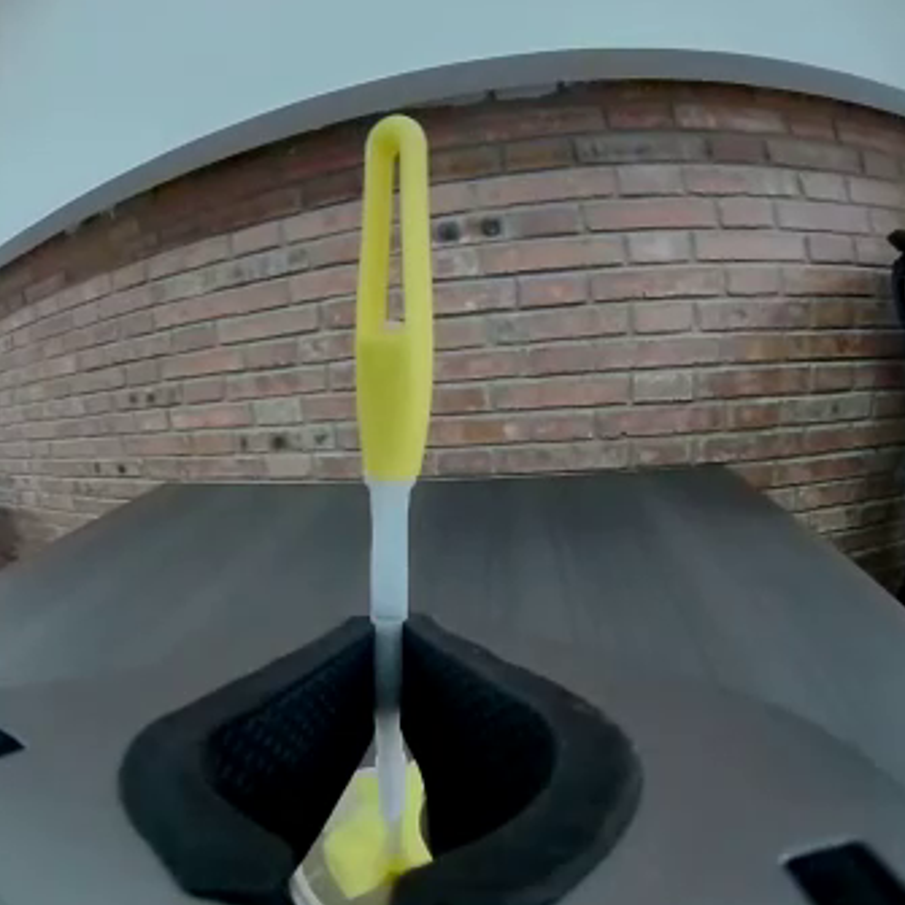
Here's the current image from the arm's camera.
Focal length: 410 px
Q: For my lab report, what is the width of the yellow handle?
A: Approx. 1.8 centimeters
